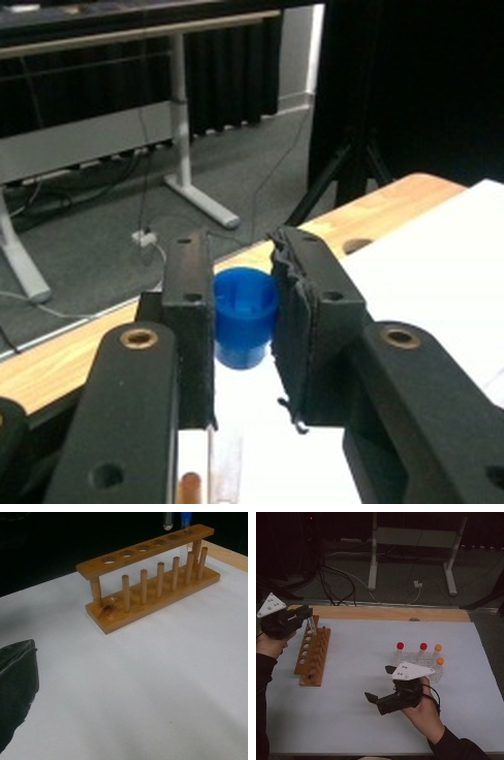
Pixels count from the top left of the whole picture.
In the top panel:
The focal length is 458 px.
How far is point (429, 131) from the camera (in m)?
1.297
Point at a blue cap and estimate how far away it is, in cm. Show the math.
Position in the image: (244, 315)
Edge pixels: (245, 267), (245, 368)
Size in pixels = 368 - 267 = 101 px
True size ≈ 2.2 cm
Distance from the camera = focal length · true size / size in pixels = 458 · 2.2 / 101 = 10.0 cm
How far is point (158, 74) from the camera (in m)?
2.098
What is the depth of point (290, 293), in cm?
8.6
